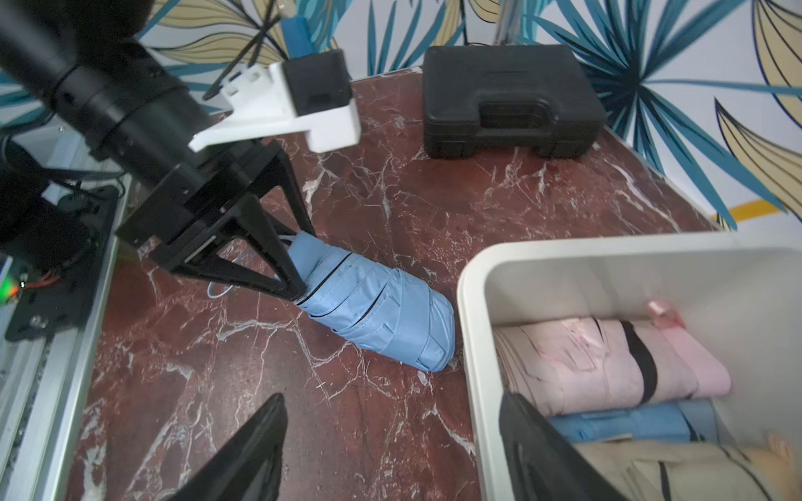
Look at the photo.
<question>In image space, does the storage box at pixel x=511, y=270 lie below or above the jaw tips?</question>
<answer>above</answer>
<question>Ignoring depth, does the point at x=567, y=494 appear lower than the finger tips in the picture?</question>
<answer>yes</answer>
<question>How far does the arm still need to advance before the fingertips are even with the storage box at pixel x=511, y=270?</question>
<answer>8.4 centimeters</answer>
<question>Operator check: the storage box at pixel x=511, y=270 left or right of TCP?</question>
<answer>right</answer>
